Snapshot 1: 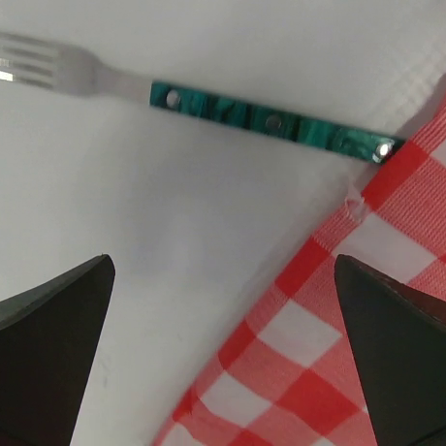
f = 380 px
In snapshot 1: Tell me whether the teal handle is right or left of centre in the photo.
right

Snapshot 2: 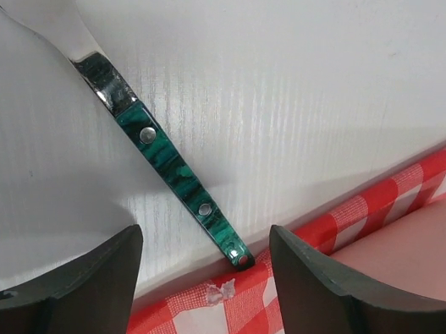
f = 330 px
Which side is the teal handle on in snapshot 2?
left

